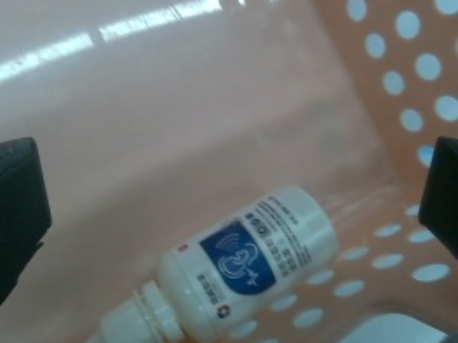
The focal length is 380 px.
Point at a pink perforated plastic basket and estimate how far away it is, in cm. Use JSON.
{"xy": [457, 53], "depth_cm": 11.1}
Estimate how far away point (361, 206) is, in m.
0.15
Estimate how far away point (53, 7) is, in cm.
13.0
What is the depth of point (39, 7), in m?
0.13
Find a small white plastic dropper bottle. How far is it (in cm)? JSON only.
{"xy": [222, 282], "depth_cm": 10.5}
